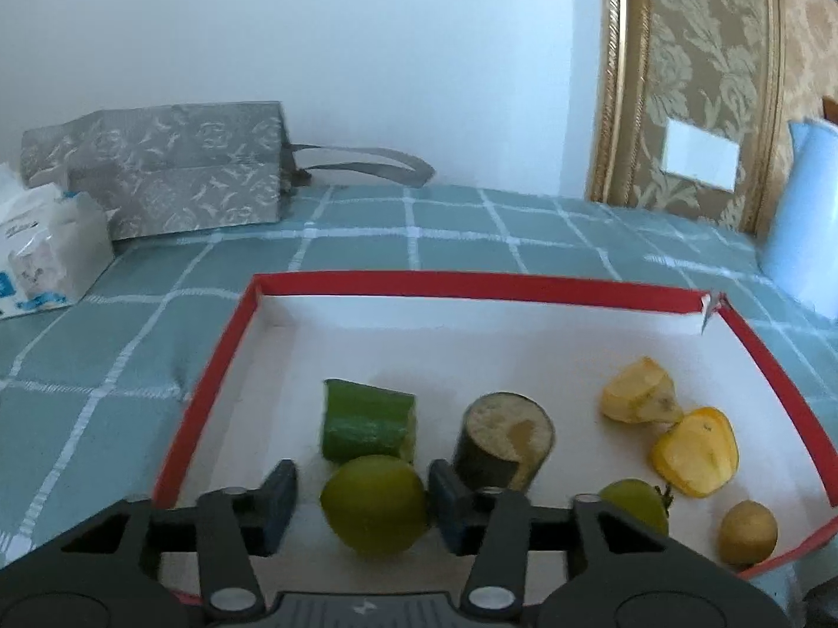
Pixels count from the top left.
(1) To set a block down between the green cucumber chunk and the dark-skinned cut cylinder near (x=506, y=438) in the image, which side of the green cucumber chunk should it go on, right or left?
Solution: right
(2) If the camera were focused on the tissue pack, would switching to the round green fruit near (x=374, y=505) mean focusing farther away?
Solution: no
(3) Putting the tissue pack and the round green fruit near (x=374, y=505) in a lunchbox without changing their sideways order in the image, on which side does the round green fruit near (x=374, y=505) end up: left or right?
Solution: right
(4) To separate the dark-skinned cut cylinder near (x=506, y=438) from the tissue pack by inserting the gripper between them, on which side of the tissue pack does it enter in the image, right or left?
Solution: right
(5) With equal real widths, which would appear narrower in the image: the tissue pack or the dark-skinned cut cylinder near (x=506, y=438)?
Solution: the tissue pack
